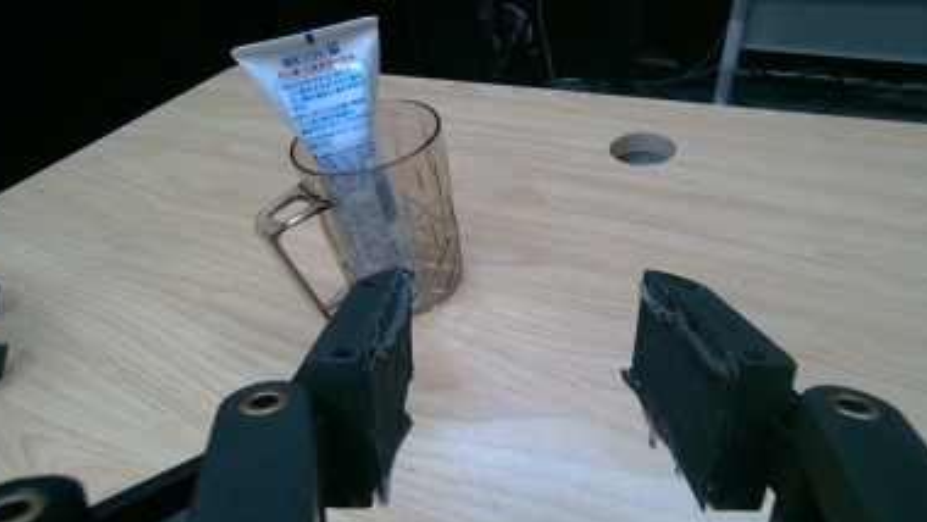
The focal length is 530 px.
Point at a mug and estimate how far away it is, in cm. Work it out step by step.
Pixel: (406, 176)
Opposite edges: (255, 226), (450, 199)
Span in pixels = √((450 − 255)² + (226 − 199)²) = 197 px
True span ≈ 9.7 cm
Distance from the camera = focal length × true span / span in pixels = 530 × 9.7 / 197 = 26.1 cm
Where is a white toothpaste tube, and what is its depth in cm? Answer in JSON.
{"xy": [313, 67], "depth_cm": 23.1}
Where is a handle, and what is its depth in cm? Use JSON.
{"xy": [269, 225], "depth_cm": 25.2}
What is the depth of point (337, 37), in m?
0.23
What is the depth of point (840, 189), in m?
0.35
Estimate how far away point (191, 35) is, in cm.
93.3
